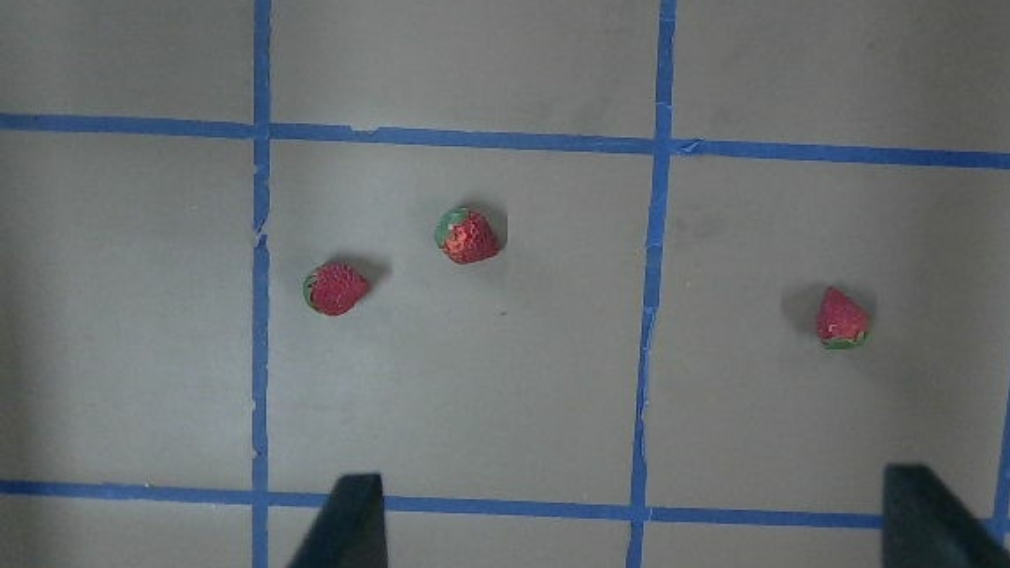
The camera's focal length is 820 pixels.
**How wide does the red strawberry at pixel x=843, y=323 measure?**
Something like 3 centimetres.

**I'd like the distance from the camera to the red strawberry at pixel x=843, y=323.**
Approximately 48 centimetres.

